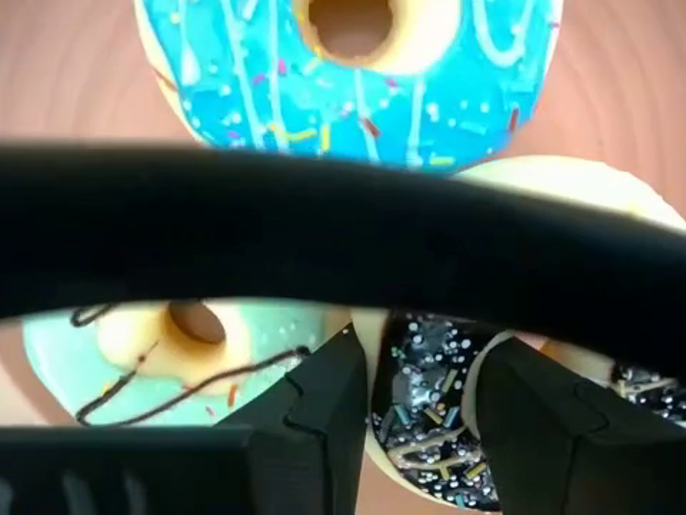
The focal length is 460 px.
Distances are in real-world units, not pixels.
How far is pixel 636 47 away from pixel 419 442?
105 millimetres

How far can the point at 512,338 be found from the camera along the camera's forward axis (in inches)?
3.52

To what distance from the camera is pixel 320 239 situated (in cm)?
6.9

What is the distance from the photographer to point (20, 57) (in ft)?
0.366

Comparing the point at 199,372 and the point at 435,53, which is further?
the point at 199,372

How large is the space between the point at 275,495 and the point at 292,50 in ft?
0.228

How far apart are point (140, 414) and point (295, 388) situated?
0.067m

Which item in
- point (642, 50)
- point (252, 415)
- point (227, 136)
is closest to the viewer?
point (252, 415)

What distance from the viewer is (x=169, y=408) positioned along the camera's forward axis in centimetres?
11.7

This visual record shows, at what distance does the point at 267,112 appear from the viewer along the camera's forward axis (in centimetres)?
8.2

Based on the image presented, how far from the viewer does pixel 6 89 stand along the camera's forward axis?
114mm

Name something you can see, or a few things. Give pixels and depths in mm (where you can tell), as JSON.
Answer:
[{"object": "pale mint donut", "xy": [165, 344], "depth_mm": 115}, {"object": "blue donut", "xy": [350, 59]}, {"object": "chocolate-iced donut", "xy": [420, 408], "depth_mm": 95}]

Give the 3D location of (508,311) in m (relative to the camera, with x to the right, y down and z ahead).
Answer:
(0.028, 0.009, 0.076)

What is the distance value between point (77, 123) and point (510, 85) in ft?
0.336

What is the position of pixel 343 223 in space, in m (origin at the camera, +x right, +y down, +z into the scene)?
(0.000, -0.005, 0.069)

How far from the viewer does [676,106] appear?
0.108 metres

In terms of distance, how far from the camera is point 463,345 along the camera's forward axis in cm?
9.0

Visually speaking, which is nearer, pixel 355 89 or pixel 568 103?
pixel 355 89
